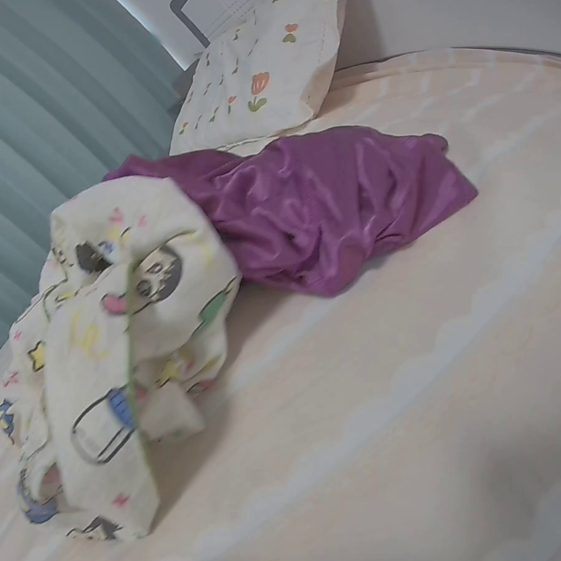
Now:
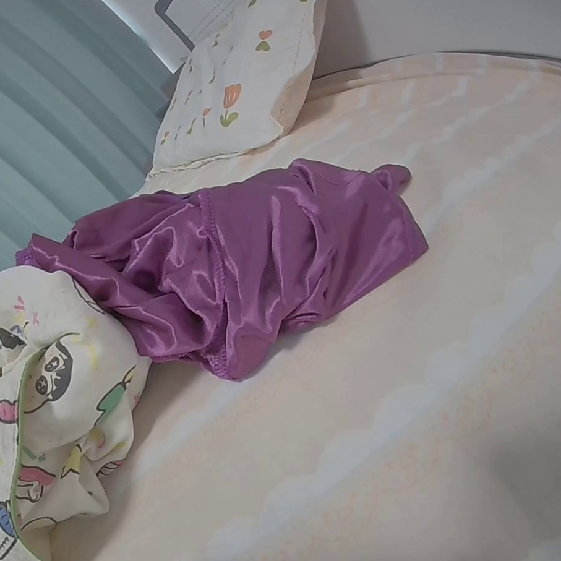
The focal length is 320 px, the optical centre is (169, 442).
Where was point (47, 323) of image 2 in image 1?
[158, 223]
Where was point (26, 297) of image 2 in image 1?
[126, 206]
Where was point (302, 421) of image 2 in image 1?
[408, 316]
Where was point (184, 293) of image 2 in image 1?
[277, 216]
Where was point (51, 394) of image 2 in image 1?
[156, 295]
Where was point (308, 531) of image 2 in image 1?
[445, 395]
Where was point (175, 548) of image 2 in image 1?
[303, 440]
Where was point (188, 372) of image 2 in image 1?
[277, 294]
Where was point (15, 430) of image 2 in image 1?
[124, 322]
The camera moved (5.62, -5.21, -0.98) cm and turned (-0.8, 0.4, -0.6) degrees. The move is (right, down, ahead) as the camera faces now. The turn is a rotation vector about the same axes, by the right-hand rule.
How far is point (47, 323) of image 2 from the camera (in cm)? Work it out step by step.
Match in image 1: (158, 223)
Lens distortion: too large to triangulate
Estimated depth ~ 15.1 cm
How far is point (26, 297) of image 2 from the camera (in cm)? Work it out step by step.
Match in image 1: (126, 206)
Lens distortion: too large to triangulate
Estimated depth ~ 16.0 cm
